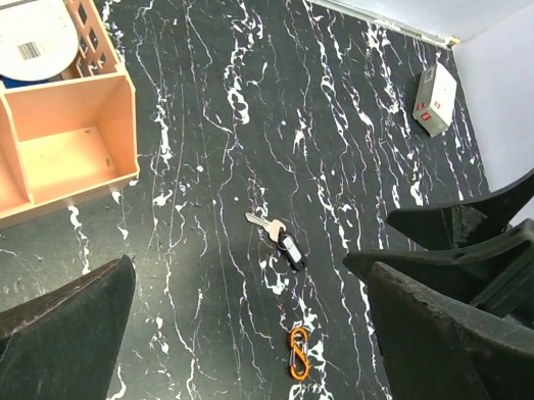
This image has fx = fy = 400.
Hey, are your fingertips off to the right of the dark fob seen at [292, 254]?
1: No
2: Yes
=> 1
Would the fingertips move past the dark fob seen at [292, 254] with the gripper advancing 400mm?
1: Yes
2: No
=> 1
which way sideways does the tiny orange S-shaped clip seen at [297, 353] need to go in the picture to line up with the gripper?
1: left
2: right
=> 1
Would moving the gripper ahead by 100mm carry its fingertips past the tiny orange S-shaped clip seen at [297, 353]?
1: No
2: Yes
=> 2
